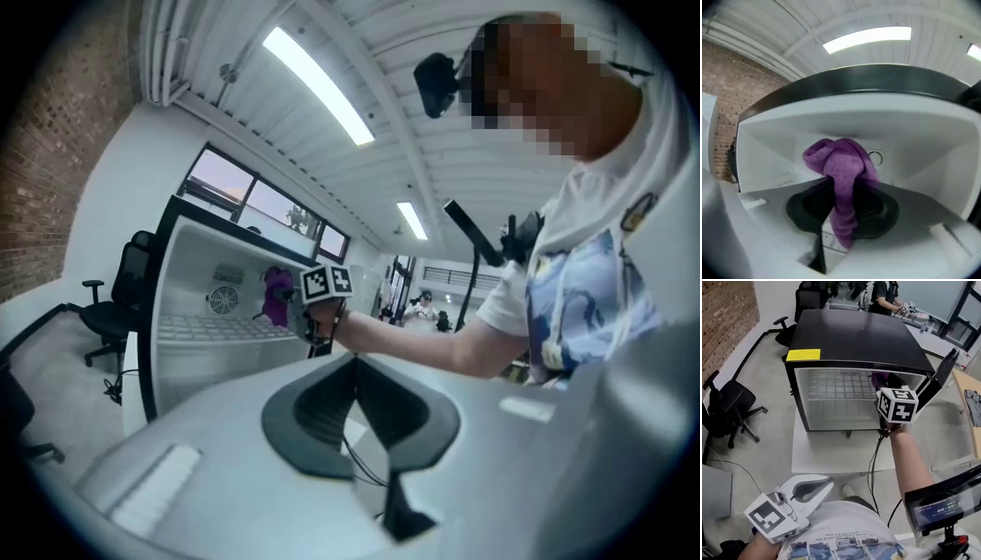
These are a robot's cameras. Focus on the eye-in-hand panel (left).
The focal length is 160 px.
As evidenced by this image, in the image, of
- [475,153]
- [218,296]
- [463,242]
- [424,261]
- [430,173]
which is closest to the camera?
[218,296]

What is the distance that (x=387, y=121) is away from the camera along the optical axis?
119.0 cm

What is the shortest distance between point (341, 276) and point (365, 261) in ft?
12.381

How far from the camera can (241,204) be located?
200.7cm

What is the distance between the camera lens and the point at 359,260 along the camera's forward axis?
388.6 centimetres

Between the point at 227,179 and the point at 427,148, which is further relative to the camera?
the point at 227,179

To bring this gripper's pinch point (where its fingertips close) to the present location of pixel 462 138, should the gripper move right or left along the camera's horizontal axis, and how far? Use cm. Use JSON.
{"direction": "right", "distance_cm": 99.7}

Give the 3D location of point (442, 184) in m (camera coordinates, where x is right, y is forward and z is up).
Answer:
(1.146, 1.768, 1.105)

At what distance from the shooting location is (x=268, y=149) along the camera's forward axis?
181.0 centimetres

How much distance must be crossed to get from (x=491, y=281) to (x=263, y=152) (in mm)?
5243

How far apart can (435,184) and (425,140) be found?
0.660 m

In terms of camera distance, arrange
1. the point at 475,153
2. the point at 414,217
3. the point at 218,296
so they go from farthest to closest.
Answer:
the point at 414,217 > the point at 475,153 > the point at 218,296

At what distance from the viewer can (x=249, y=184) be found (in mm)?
2044

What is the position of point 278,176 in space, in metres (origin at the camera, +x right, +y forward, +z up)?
(-1.096, 2.175, 1.471)

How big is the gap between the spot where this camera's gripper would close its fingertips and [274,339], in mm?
319

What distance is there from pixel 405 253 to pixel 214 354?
4.099m

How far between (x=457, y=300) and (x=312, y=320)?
4.545 meters

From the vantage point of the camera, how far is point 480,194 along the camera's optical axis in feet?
5.411

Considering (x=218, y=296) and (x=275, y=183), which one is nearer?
(x=218, y=296)

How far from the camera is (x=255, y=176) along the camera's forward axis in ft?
6.830

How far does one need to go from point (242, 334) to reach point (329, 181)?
264.1 cm

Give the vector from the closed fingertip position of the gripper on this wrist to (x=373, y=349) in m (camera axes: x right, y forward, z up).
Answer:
(0.030, 0.161, -0.079)

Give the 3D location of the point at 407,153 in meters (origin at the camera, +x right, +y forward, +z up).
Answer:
(0.543, 1.306, 1.129)

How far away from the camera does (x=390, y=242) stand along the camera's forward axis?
13.916 feet

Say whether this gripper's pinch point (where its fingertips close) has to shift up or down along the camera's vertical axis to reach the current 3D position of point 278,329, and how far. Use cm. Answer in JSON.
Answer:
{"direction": "down", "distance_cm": 9.7}

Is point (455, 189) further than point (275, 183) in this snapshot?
No

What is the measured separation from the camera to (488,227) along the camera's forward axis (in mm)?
2152
